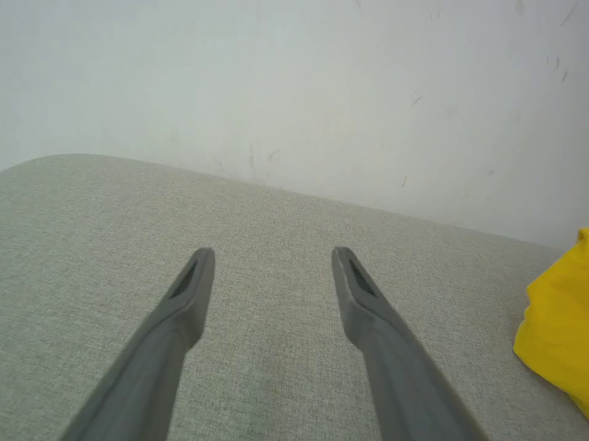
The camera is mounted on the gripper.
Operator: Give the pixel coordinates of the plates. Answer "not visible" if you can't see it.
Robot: not visible
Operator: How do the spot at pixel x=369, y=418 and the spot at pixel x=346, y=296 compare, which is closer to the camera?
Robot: The spot at pixel x=346, y=296
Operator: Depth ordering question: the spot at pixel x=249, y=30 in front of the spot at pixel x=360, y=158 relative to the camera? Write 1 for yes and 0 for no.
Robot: 1
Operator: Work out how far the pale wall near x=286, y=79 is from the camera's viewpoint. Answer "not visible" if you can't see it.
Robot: 17.1 inches
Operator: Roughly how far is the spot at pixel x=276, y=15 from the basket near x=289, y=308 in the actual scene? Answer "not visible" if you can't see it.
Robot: not visible
